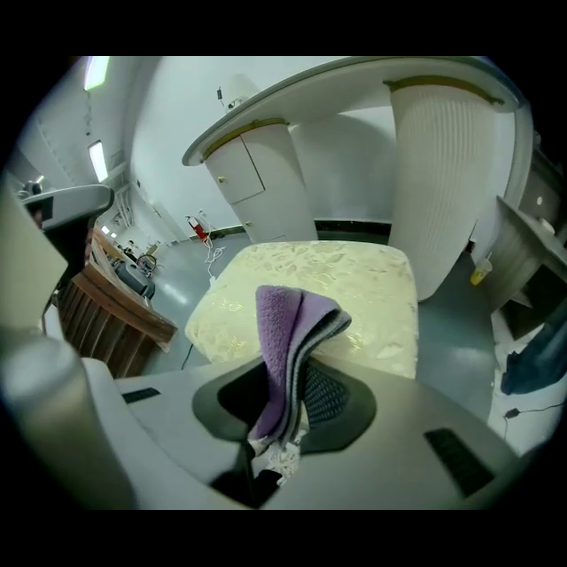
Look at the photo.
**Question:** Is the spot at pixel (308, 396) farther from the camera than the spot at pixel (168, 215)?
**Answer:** Nope

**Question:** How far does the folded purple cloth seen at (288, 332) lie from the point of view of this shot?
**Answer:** 0.09 m

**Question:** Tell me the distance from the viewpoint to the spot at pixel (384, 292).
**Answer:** 0.13 m

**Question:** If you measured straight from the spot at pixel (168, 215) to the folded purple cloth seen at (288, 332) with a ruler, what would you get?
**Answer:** 3.41 m

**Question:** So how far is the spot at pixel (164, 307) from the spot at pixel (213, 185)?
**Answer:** 1.40 m

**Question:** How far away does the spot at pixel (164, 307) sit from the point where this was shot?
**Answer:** 1.17 m

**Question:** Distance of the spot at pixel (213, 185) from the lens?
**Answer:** 1.07 m

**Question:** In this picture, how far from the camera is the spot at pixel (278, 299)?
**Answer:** 0.09 m

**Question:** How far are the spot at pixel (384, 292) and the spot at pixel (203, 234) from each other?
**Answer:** 2.32 m

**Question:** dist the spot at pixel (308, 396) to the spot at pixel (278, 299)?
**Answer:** 0.07 m

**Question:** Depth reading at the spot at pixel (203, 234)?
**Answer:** 1.81 m

